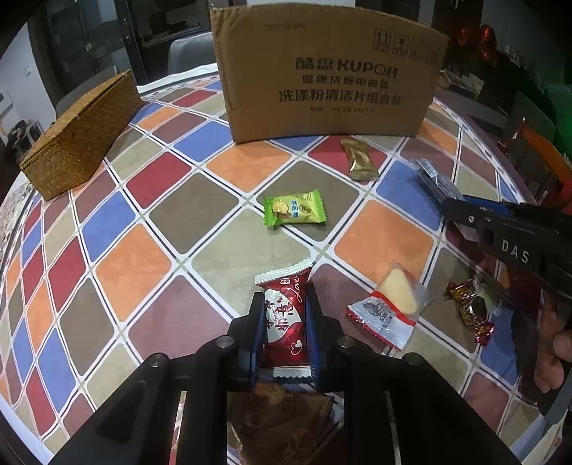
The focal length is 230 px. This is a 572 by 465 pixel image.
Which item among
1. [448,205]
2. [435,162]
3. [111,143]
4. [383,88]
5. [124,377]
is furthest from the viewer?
[111,143]

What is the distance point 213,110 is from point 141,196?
17.4 cm

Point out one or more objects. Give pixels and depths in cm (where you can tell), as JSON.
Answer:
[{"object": "green packet", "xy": [295, 210], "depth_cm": 16.3}, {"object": "red wrapped snack", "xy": [285, 316], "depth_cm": 10.1}, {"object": "woven basket", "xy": [81, 136]}]

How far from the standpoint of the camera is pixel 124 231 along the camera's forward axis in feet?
0.575

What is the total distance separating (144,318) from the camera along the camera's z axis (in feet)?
0.436

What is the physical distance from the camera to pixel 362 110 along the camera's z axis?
0.679ft

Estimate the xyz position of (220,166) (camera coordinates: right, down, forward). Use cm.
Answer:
(-6.5, -6.7, 21.3)

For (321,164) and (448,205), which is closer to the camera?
(448,205)

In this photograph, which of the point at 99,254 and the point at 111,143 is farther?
the point at 111,143

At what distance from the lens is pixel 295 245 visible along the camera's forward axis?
163 mm

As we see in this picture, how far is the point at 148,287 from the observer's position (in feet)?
0.479

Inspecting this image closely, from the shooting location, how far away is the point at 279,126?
21.8cm

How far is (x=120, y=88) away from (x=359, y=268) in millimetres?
471

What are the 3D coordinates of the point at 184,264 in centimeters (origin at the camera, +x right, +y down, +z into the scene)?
(-7.5, 2.4, 15.6)

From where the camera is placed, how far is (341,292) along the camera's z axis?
14.3cm

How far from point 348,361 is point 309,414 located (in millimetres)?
57

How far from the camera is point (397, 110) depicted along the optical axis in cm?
20.7

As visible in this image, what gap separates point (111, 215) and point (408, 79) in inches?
13.50
